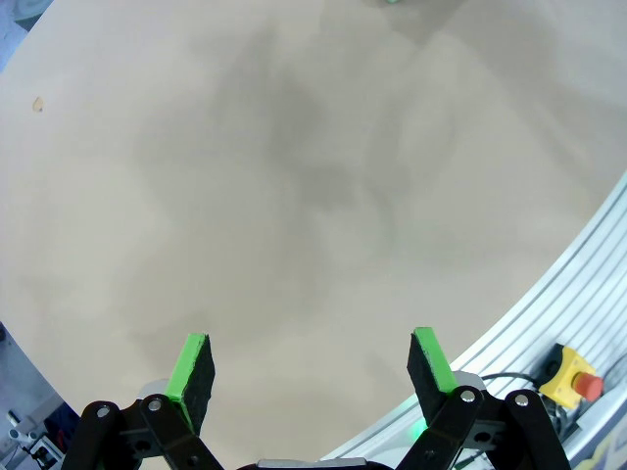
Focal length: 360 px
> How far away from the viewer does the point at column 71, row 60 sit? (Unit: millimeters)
278
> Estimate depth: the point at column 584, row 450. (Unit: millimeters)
419
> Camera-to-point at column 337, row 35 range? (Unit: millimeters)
272
